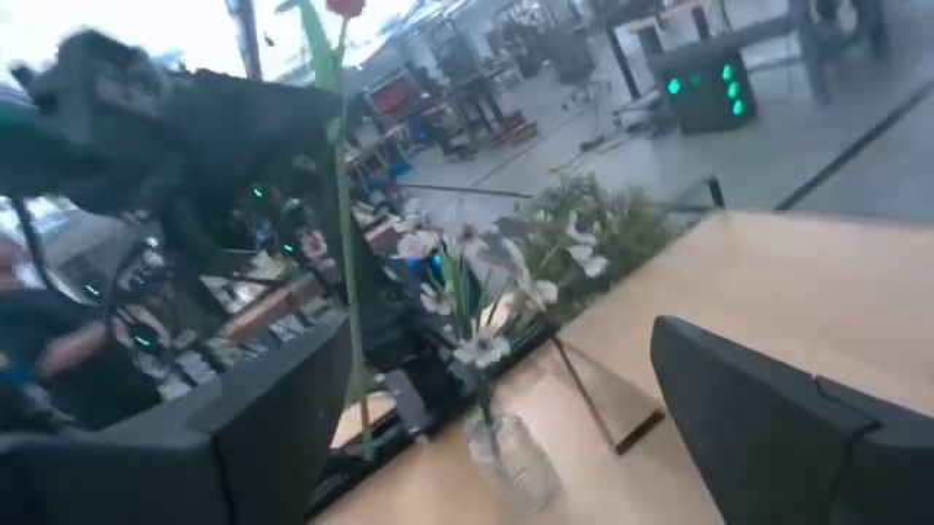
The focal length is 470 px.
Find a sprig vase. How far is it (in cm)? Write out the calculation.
Location: (502, 446)
Opposite edges: (490, 477), (535, 439)
Apparent size = sqrt((535 - 490)^2 + (477 - 439)^2) = 59 px
Actual size: about 5.3 cm
Depth = focal length * actual size / apparent size = 470 * 5.3 / 59 = 42.2 cm
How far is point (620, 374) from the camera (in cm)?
32.2
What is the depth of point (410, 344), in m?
0.594
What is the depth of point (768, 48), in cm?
290.5
